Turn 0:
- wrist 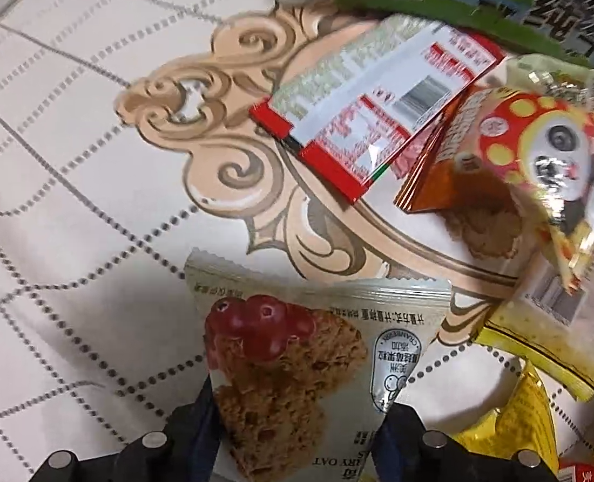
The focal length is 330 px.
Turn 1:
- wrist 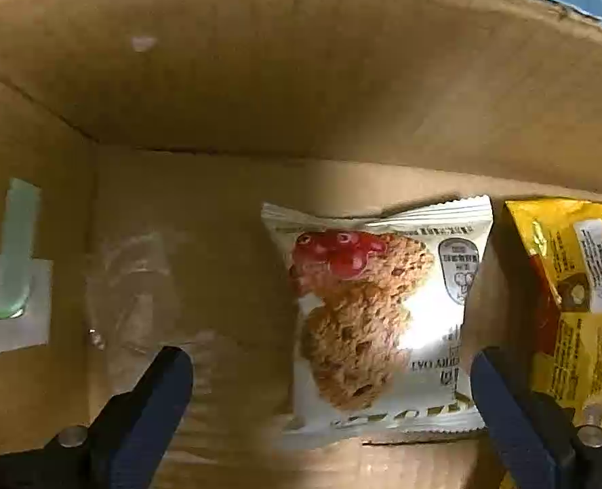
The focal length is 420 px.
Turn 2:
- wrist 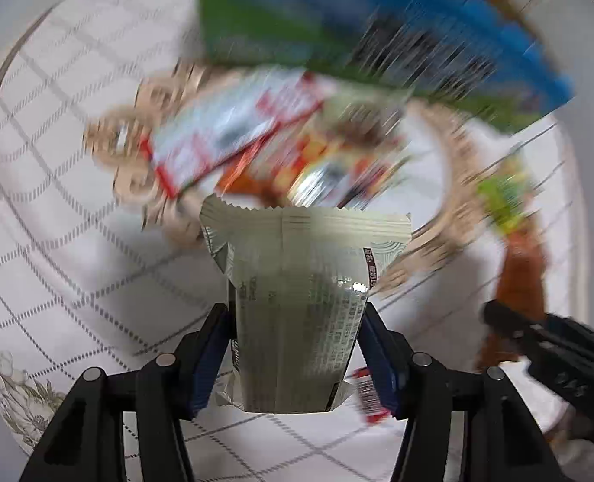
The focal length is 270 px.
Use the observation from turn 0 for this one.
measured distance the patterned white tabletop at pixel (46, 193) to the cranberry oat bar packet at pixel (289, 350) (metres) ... 0.17
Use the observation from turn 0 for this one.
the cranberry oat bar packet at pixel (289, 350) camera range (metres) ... 0.08
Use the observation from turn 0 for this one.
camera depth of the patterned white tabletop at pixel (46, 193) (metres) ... 0.15
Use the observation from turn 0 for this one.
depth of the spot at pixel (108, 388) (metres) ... 0.13
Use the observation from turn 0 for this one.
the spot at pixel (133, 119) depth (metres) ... 0.16
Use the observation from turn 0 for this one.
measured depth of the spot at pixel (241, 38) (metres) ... 0.17
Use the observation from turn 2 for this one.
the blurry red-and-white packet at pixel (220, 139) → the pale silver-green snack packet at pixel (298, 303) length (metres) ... 0.17
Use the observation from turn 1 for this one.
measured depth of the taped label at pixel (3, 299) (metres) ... 0.10
